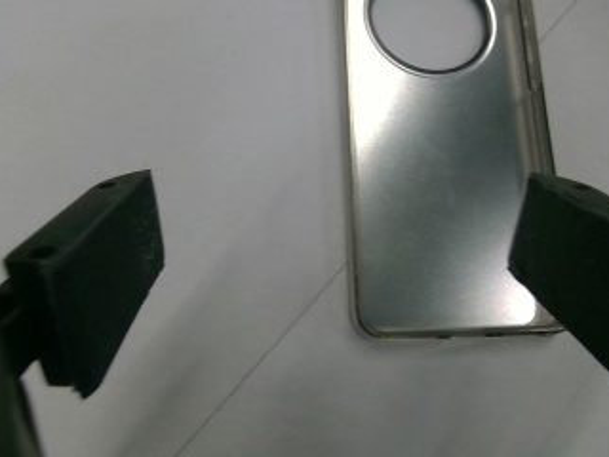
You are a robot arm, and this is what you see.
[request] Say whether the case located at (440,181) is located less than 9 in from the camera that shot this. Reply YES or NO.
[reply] YES
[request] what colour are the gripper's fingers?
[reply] the gripper's fingers are black.
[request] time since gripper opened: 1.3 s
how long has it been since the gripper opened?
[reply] 1.3 seconds
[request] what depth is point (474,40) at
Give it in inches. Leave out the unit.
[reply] 6.9
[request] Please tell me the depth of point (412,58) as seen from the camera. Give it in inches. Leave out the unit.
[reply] 6.7
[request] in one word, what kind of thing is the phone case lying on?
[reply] surface
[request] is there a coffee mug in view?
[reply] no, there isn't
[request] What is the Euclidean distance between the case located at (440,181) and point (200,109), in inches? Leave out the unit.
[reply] 3.8
